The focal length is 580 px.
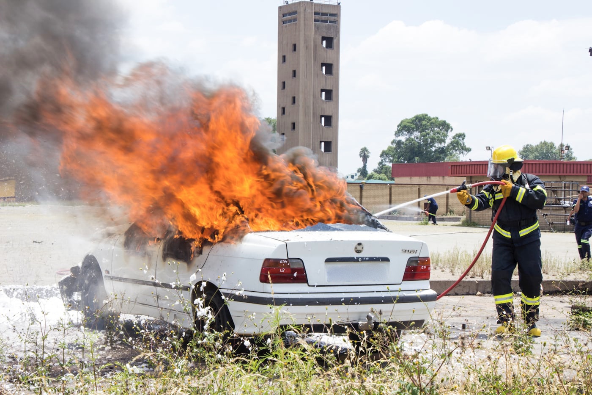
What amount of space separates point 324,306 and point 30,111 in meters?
4.16

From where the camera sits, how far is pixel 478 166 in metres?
38.6

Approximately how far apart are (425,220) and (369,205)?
540 inches

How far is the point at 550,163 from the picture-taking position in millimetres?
35906

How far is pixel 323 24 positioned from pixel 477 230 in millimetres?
36709

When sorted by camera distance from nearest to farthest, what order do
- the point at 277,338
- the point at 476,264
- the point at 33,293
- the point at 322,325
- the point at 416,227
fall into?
the point at 277,338 → the point at 322,325 → the point at 33,293 → the point at 476,264 → the point at 416,227

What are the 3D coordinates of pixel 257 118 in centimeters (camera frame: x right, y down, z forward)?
(-42, -86, 635)

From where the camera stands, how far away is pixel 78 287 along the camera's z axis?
22.4 feet

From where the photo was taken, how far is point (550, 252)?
15070 millimetres

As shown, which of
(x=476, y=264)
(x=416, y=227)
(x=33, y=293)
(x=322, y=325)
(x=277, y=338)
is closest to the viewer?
(x=277, y=338)

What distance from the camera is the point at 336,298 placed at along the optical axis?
4723mm

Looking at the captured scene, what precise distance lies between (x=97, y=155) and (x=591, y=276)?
24.3 feet

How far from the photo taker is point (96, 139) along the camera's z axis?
249 inches

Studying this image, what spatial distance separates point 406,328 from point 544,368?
3.21ft

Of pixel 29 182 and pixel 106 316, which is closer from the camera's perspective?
pixel 106 316

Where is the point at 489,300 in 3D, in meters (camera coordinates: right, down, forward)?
(2.88, 1.53, 8.66)

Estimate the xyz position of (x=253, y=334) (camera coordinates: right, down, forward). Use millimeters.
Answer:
(-339, 1080, 4609)

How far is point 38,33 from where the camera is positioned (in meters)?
6.54

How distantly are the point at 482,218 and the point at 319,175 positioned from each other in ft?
91.6

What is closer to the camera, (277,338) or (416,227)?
(277,338)

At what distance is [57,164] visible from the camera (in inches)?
272

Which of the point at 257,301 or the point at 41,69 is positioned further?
the point at 41,69

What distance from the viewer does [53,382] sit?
4.20 meters
